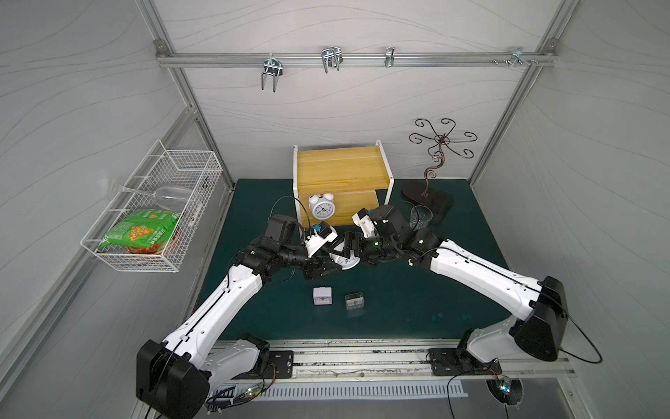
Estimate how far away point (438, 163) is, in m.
1.01
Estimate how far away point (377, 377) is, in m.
0.73
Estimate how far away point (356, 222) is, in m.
0.71
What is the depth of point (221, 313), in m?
0.45
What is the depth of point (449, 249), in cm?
50.9
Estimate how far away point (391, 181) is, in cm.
74.7
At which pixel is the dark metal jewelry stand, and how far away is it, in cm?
(439, 203), 100.6 cm
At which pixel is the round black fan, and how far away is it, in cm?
(508, 391), 72.6 cm
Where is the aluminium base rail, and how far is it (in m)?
(432, 360), 0.746 m
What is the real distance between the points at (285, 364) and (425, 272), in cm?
50.6
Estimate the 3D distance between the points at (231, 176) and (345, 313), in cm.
83.3
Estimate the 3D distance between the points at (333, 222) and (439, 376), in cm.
55.3
